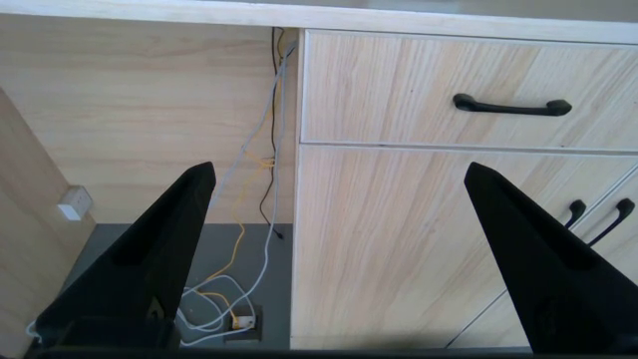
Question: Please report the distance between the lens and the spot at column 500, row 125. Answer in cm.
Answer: Around 36.2 centimeters

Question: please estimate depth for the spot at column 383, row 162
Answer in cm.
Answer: Around 39.1 centimeters

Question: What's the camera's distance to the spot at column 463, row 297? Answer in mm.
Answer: Around 640 millimeters

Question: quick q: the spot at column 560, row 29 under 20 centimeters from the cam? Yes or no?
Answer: No

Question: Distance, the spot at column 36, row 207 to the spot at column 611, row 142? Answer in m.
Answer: Around 1.274 meters

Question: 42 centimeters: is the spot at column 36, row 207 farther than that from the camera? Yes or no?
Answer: Yes

